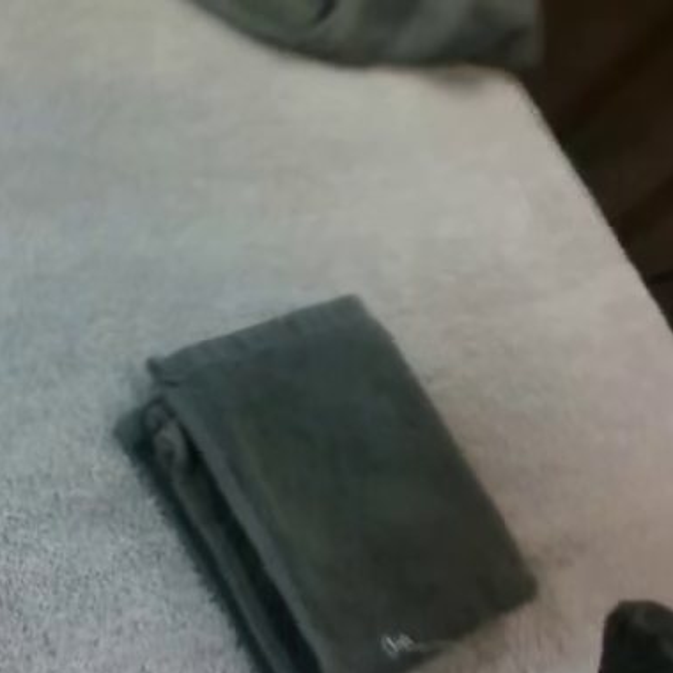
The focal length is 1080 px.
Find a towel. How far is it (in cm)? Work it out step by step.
Location: (312, 473)
Edges: (229, 335), (417, 662)
Span in the image = sqrt((417 - 229)^2 + (662 - 335)^2) = 377 px
True span ≈ 14.6 cm
Depth = focal length * true span / span in the image = 1080 * 14.6 / 377 = 41.8 cm
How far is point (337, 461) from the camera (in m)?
0.41
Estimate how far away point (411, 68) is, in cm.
68.0
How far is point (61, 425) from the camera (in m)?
0.42
